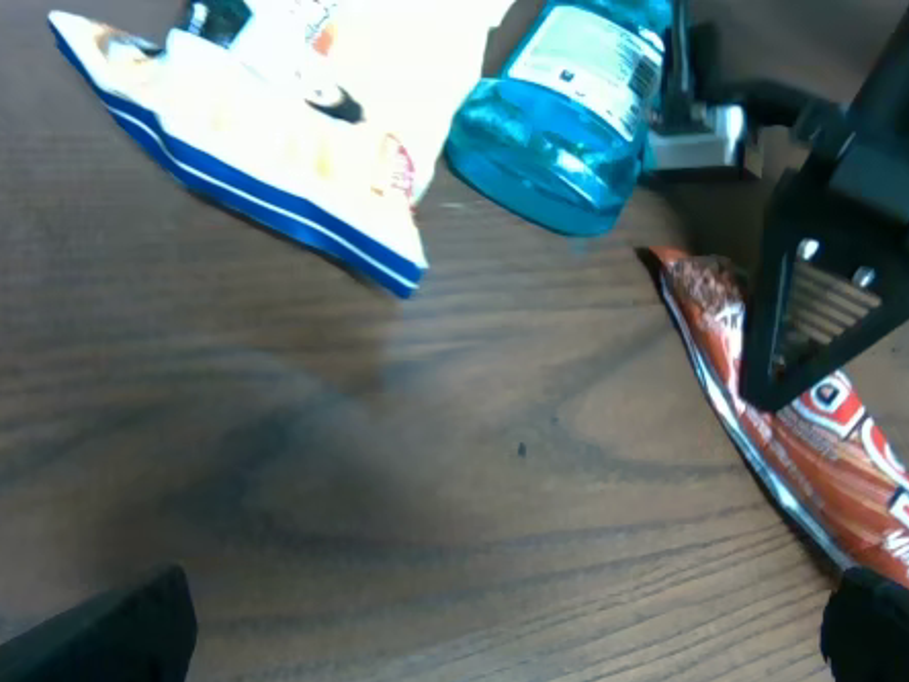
### Where does the blue mouthwash bottle at x=549, y=125 sit, left or right, with respect to the gripper?
right

### Sideways move to line up with the snack bag at x=832, y=472, please. Roughly is fine. Say it as you would aloud.
twelve centimetres right

### Which vertical way does the arm shift, in its camera's picture, to aim straight at the blue mouthwash bottle at x=549, y=125?
up

